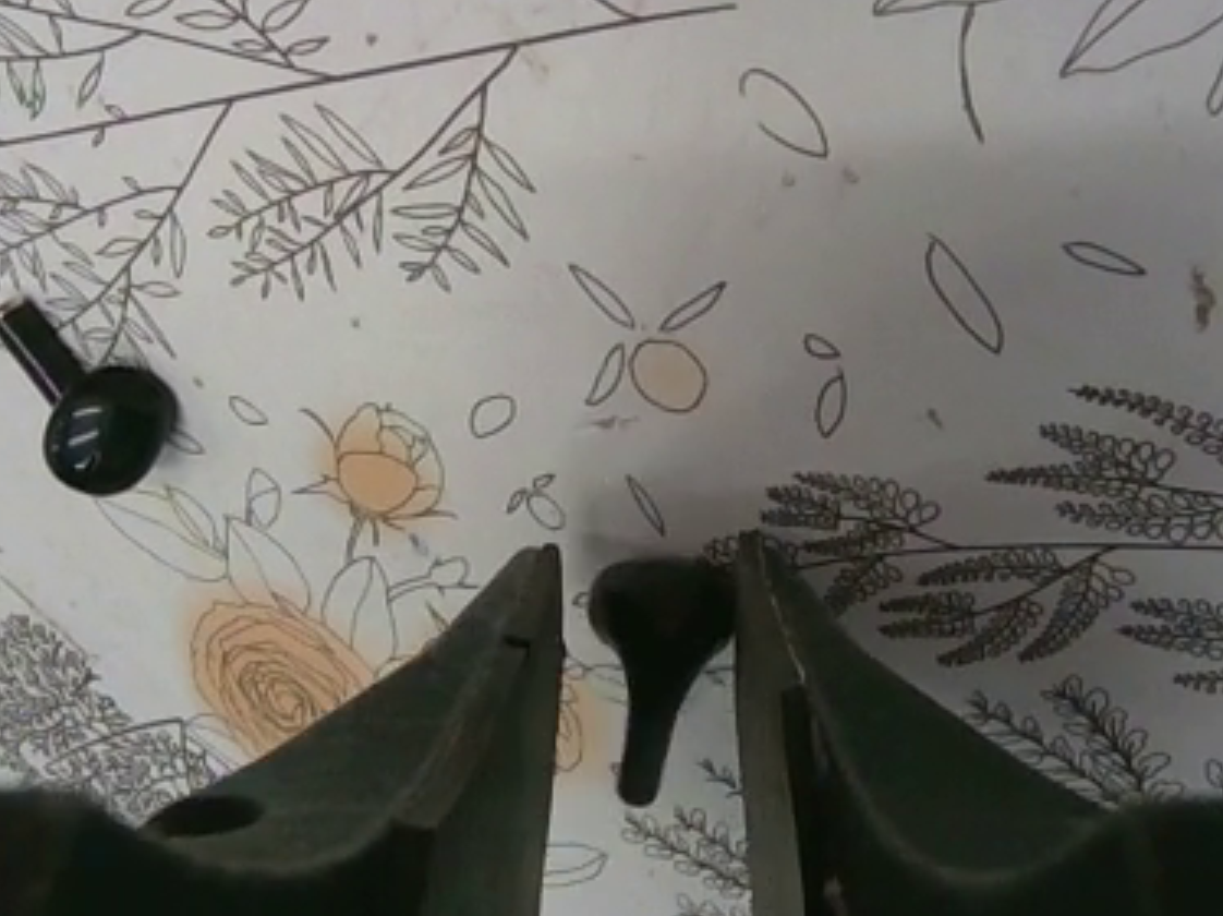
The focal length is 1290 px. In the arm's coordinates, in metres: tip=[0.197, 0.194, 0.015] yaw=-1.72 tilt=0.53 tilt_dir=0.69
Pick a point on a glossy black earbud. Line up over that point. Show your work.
Glossy black earbud: pixel (655, 610)
Where the gripper would land: (666, 552)
Offset right in the picture ≈ 0.001 m
Offset up in the picture ≈ -0.006 m
Picture right, in the arm's axes = (cos(yaw), sin(yaw)) = (cos(-1.72), sin(-1.72)) = (-0.149, -0.989)
Picture up, in the arm's axes = (-sin(yaw), cos(yaw)) = (0.989, -0.149)
Move = offset right · picture right + offset up · picture up = 0.001 · (-0.149, -0.989) + (-0.006) · (0.989, -0.149) = (-0.006, 0.000) m
Target = tip + move = (0.197, 0.194) + (-0.006, 0.000) = (0.191, 0.194) m
Length of the move = √((-0.006)² + 0.000²) = 0.006 m
Lined up before the move (within 0.02 m)? 0.006 < 0.02, so yes
